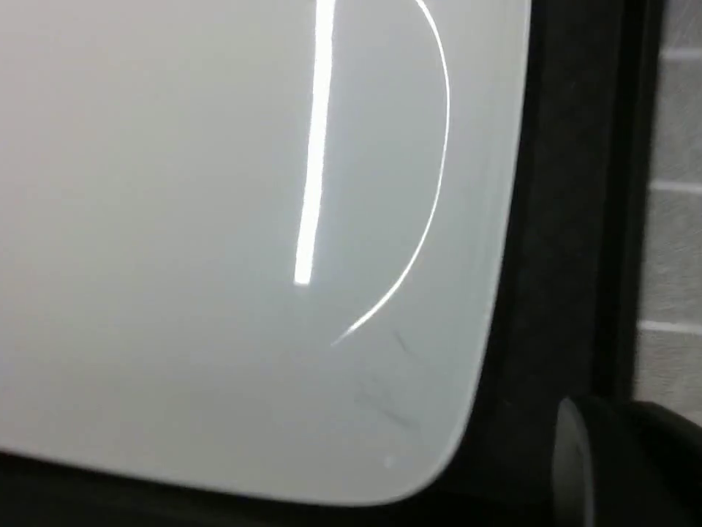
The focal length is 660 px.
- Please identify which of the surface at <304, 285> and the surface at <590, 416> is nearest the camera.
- The surface at <590, 416>.
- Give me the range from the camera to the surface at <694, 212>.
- 21.8 cm.
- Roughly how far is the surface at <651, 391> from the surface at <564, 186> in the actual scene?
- 7.4 cm.
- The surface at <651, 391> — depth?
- 21.5 cm.
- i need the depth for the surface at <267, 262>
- 24.2 cm.
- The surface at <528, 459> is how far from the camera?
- 21.9 cm.
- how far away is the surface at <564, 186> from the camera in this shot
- 22.6 cm.
